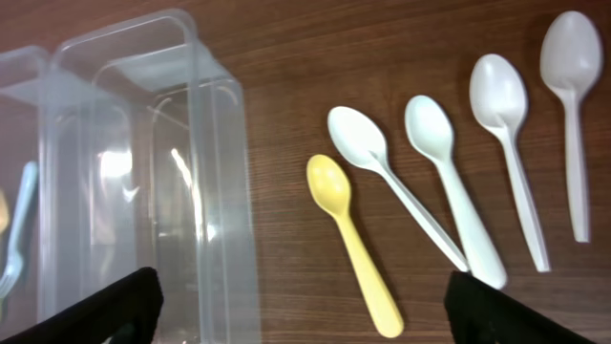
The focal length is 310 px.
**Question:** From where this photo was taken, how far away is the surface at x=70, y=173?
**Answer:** The depth is 25.7 cm.

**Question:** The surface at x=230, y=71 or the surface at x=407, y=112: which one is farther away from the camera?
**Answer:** The more distant is the surface at x=230, y=71.

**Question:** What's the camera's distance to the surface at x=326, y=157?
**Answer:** The depth is 26.9 cm.

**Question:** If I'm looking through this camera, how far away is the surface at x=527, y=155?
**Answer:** Roughly 23.8 cm.

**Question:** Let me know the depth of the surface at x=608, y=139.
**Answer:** Approximately 22.5 cm.

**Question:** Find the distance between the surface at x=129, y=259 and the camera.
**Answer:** Roughly 32.1 cm from the viewpoint.

